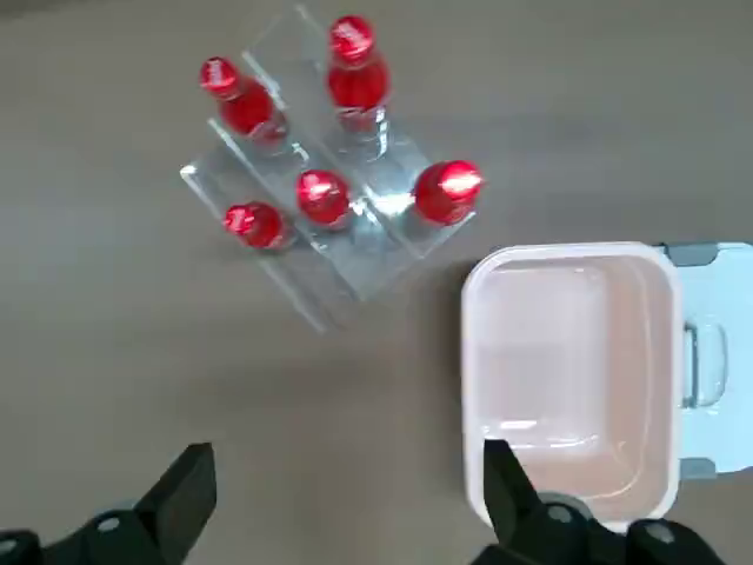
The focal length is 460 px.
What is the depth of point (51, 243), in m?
0.642
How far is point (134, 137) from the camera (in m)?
0.626
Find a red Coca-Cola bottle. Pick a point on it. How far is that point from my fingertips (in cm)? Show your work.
Where the fingertips would meet: at (353, 444), depth ≈ 15.6 cm
Red Coca-Cola bottle: at (359, 75), depth ≈ 33.5 cm
Ahead = object depth - fingertip depth = 33.5 - 15.6 = 17.9 cm
Right of the fingertips ≈ -0.5 cm
Down from the fingertips ≈ -20.8 cm
Distance = √(ahead² + right² + down²) = √(17.9² + (-0.5)² + (-20.8)²) = 27.4 cm
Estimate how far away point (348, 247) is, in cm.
63.5
